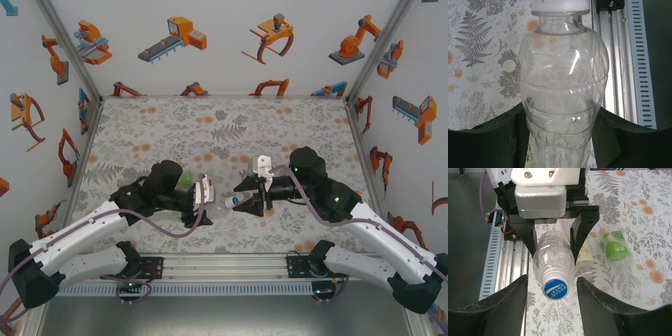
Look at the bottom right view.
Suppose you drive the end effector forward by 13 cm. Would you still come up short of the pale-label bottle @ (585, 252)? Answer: yes
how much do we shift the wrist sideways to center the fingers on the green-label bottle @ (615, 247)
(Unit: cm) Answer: 17.4 cm right
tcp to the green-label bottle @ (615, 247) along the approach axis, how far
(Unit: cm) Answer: 21.9 cm
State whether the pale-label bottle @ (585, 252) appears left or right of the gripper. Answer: right
